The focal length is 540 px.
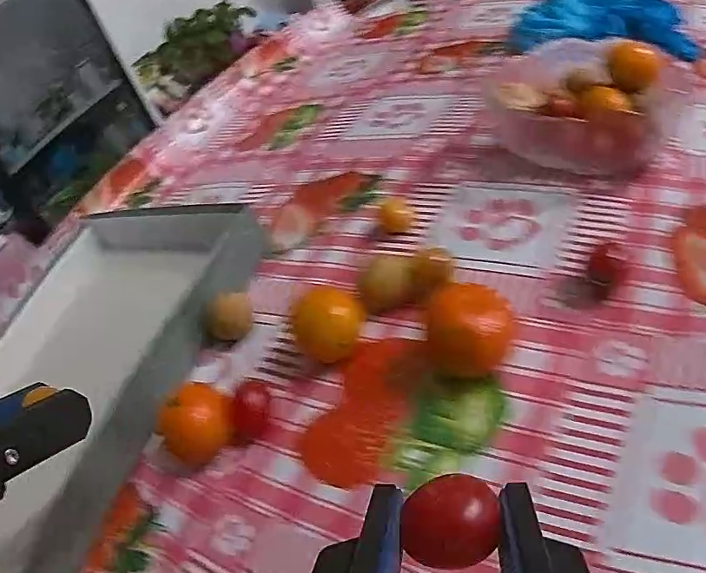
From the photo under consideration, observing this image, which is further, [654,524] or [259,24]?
[259,24]

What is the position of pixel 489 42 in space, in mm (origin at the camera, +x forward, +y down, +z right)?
(490, -252, 126)

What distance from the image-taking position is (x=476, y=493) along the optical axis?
105 mm

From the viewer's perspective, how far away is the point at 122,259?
1.389ft

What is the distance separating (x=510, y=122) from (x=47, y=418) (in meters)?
0.26

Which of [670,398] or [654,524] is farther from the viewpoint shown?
[670,398]

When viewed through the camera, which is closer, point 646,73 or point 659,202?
point 659,202

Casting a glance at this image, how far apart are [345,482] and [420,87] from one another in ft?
1.18

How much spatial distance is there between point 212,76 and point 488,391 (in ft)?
5.97

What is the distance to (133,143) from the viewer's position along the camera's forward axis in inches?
61.38

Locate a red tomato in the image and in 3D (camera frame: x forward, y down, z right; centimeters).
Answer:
(452,522), at (10.1, 4.8, 2.0)

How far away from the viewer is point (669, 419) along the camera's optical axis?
0.548 ft

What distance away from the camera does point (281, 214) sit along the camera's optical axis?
1.217 feet

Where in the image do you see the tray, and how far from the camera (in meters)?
[114,365], 0.323 meters

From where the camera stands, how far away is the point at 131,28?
1615 mm

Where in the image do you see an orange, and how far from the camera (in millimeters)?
(194,422), 225 millimeters

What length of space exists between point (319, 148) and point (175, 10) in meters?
1.69

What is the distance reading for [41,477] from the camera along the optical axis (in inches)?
10.90

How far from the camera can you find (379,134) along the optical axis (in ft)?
1.33

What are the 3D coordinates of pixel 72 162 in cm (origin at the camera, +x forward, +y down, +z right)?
(144.6, -39.9, -86.4)
